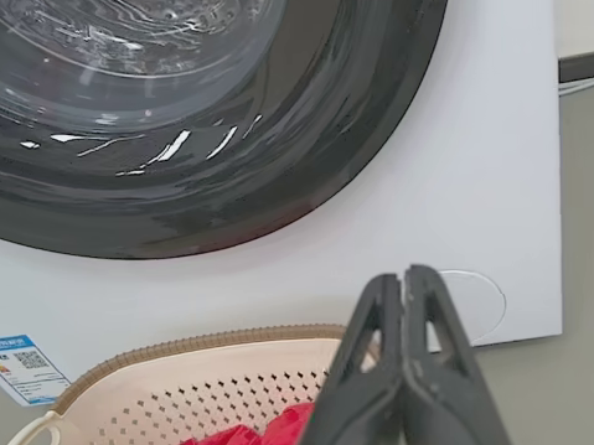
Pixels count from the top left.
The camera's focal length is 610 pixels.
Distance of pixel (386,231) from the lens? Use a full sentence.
Seen from the camera, pixel (386,231) lies at a depth of 498 millimeters.

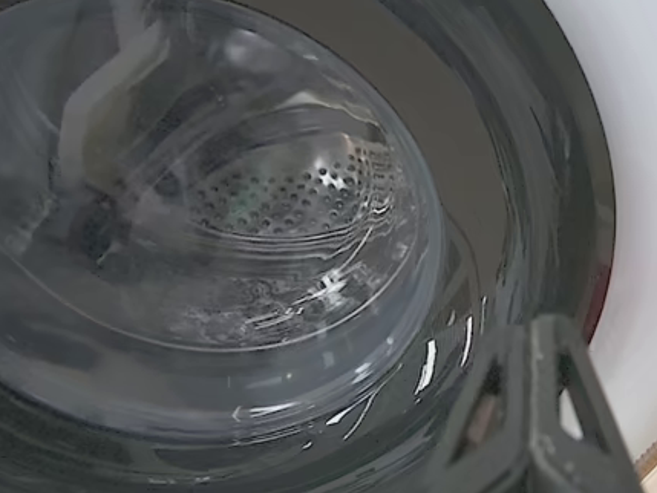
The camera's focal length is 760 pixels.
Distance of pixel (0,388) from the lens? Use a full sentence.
Seen from the camera, pixel (0,388) lies at a depth of 534 millimeters.

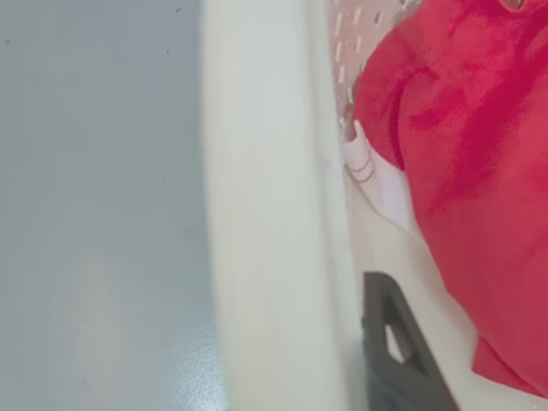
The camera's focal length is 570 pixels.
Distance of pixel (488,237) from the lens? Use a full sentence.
Seen from the camera, pixel (488,237) lies at a depth of 175 millimeters.

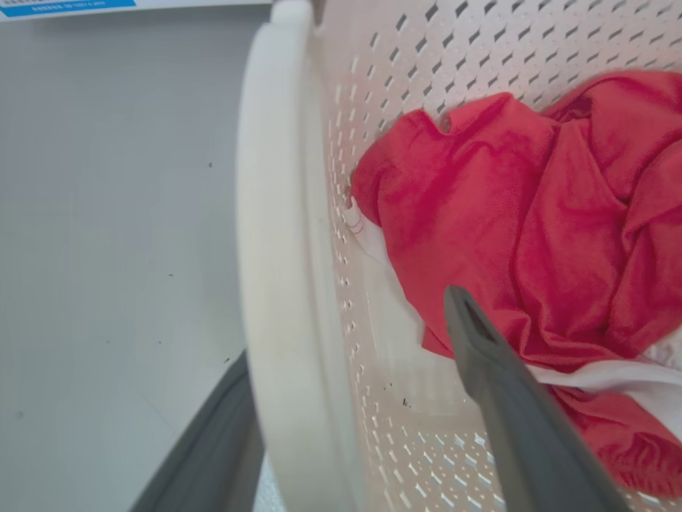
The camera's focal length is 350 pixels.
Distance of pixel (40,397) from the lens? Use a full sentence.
Seen from the camera, pixel (40,397) lies at a depth of 204 millimeters.

